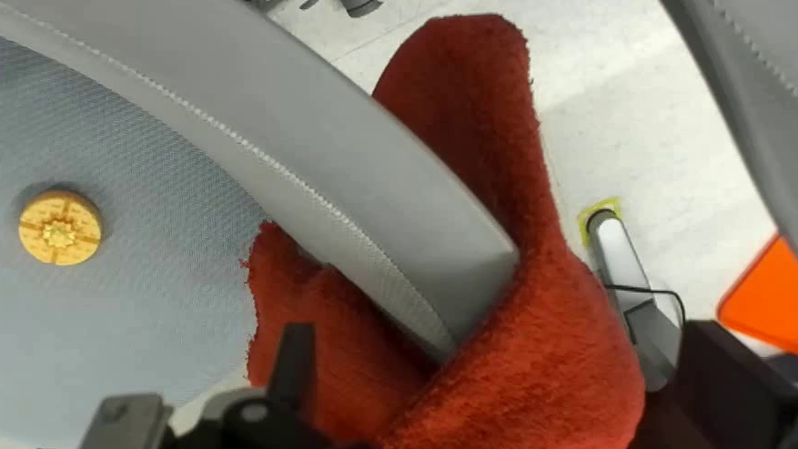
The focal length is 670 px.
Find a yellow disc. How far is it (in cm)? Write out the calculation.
Position in the image: (59, 228)
Endpoints: (53, 265), (68, 189)
Size in the image = √((68 − 53)² + (265 − 189)²) = 77 px
True size ≈ 8.0 cm
Depth = focal length × true size / size in the image = 670 × 8.0 / 77 = 69.6 cm
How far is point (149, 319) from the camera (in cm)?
73.3
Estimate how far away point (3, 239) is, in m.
0.657
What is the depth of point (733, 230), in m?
1.371
